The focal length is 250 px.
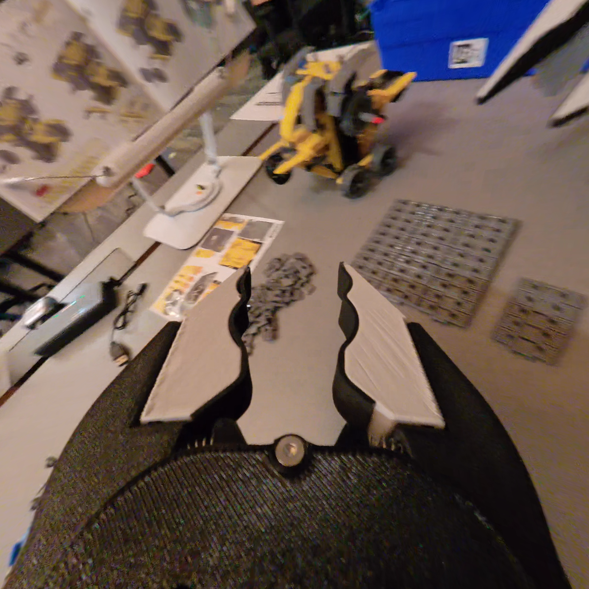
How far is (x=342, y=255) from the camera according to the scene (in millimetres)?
283

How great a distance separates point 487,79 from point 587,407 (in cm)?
43.0

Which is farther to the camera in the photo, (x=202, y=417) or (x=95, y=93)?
(x=95, y=93)

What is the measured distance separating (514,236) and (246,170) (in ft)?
1.325

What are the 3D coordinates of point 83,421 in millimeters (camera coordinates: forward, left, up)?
(66, 56, -34)

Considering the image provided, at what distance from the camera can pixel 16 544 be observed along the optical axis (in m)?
0.238

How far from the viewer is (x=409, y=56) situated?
0.384 m

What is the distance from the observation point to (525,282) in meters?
0.203

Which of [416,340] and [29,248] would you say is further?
[29,248]

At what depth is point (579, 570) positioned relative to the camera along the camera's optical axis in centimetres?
12.7

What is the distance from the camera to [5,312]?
182.6 centimetres

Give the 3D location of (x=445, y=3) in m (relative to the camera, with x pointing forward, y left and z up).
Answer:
(0.311, -0.191, 0.367)

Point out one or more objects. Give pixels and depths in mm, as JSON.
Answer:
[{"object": "grey table", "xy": [531, 414], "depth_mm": 162}]

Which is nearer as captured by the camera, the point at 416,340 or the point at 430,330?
the point at 416,340

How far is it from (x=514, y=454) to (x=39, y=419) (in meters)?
0.478

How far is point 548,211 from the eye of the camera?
0.739 feet

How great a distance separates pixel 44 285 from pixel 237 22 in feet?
8.740

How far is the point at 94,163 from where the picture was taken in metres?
0.277
